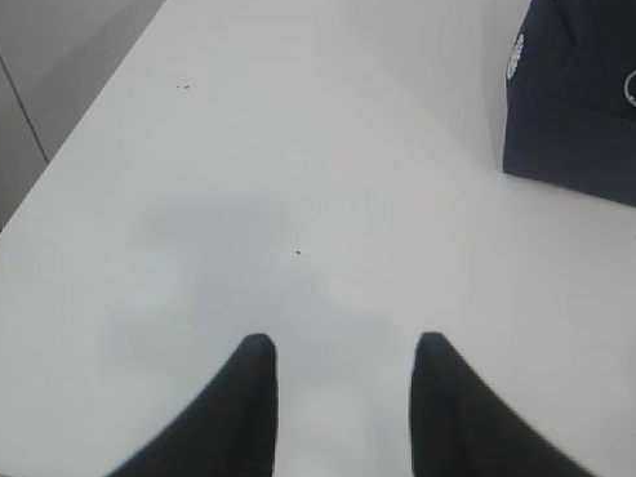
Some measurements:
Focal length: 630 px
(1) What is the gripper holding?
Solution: Nothing
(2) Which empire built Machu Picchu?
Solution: The Inca Empire
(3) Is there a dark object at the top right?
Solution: Yes, a dark navy object is at the top right.
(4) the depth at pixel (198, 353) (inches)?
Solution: About 12.2 inches.
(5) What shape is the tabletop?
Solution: Rectangular
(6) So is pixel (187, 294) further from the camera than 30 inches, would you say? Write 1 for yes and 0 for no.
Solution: 0
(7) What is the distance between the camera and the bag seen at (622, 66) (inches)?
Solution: About 13.2 inches.
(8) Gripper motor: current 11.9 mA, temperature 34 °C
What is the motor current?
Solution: The motor current is 11.9 mA.
